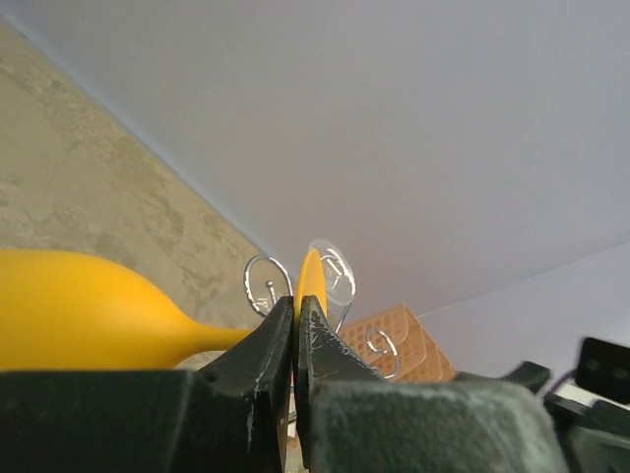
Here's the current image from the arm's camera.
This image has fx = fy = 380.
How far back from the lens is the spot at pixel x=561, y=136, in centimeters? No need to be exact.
73 cm

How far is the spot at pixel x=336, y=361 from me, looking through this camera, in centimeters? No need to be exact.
8 cm

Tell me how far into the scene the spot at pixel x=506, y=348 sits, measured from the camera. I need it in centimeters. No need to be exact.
95 cm

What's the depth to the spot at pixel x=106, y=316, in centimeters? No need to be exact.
15 cm

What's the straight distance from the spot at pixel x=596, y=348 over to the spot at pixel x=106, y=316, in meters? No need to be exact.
0.34 m

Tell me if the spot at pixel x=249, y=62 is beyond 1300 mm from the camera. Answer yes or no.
no

